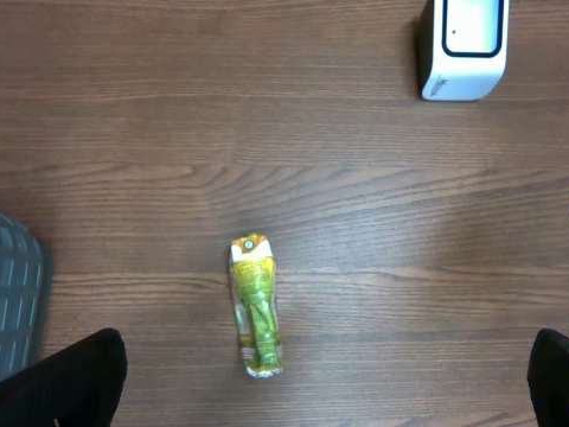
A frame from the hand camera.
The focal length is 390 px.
tool tip to the green packet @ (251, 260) along axis: 0.25 m
lateral move to align with the green packet: Left: 0.07 m
